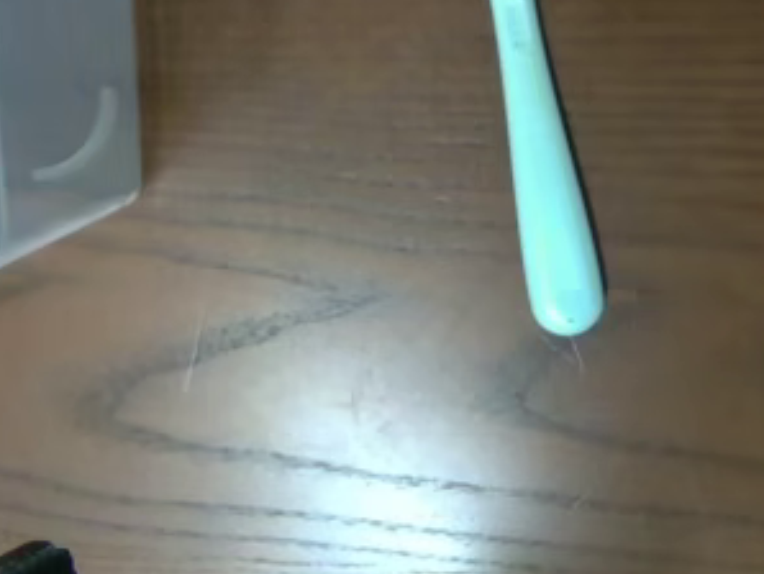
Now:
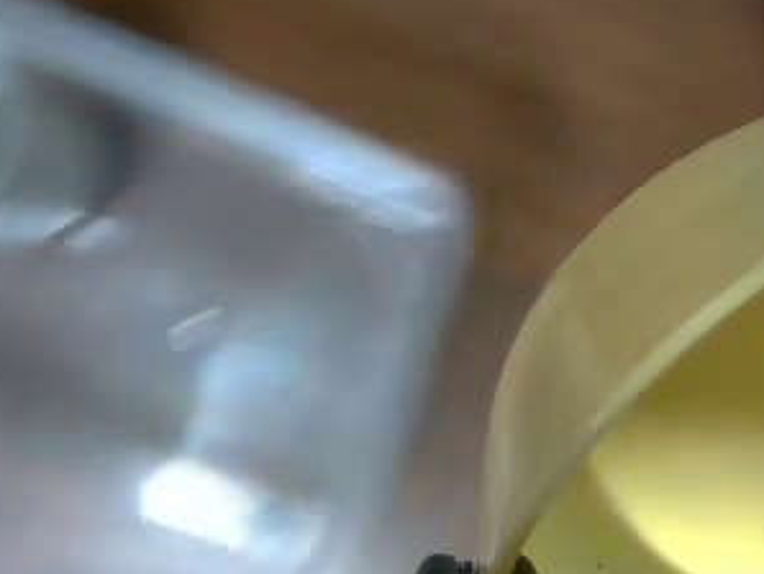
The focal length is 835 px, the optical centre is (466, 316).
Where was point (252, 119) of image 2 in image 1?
out of view
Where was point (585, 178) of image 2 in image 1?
out of view
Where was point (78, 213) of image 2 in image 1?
out of view
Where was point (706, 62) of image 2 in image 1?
out of view
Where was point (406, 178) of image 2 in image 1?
out of view
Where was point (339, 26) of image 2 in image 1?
out of view
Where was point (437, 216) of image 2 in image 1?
out of view
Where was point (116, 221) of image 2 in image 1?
out of view
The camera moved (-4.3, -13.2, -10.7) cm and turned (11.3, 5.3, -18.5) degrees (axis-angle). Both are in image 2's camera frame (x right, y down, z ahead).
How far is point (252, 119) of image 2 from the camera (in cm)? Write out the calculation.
Same point in image 1: out of view, so can't triangulate
Depth ≈ 35.1 cm
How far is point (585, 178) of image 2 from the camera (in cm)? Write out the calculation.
Same point in image 1: out of view, so can't triangulate
Depth ≈ 34.7 cm
